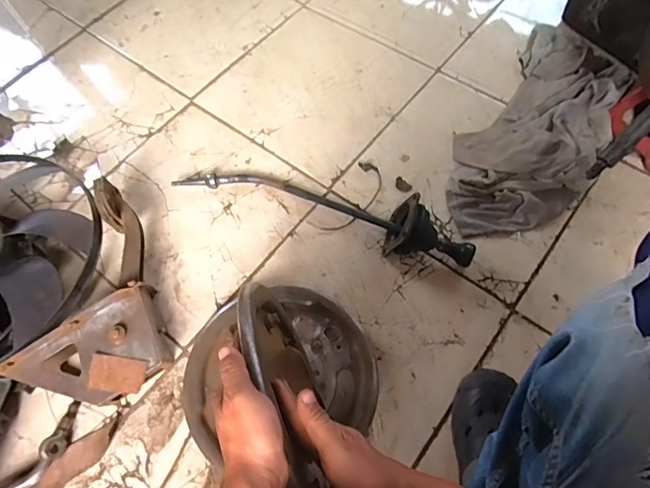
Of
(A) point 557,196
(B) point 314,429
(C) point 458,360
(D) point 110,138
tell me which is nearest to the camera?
(B) point 314,429

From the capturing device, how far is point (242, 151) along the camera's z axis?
2.941ft

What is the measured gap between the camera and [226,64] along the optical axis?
38.86 inches

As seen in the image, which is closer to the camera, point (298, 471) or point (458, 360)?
point (298, 471)

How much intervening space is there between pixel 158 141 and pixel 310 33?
432 millimetres

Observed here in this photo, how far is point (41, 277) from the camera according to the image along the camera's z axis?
0.721 m

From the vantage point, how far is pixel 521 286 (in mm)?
753

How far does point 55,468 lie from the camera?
2.134ft

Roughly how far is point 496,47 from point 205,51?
0.660 metres

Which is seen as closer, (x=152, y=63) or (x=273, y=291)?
(x=273, y=291)

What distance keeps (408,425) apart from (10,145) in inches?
37.98

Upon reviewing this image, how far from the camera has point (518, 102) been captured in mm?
898

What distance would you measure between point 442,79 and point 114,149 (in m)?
0.717

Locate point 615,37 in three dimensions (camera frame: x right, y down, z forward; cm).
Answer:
(59.2, -41.9, 88.6)

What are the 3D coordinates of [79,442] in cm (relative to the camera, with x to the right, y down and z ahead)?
(-37.9, 30.5, 67.1)

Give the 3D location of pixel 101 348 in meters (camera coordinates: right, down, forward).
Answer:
(-0.348, 0.162, 0.678)

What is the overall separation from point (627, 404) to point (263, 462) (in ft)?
0.910

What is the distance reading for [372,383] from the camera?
670 millimetres

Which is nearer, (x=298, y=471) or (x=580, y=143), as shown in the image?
(x=298, y=471)

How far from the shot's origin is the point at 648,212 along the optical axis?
80.4 centimetres

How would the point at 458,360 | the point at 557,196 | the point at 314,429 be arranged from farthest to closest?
the point at 557,196 > the point at 458,360 > the point at 314,429

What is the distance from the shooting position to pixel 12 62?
1006 mm

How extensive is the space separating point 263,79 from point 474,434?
31.77 inches
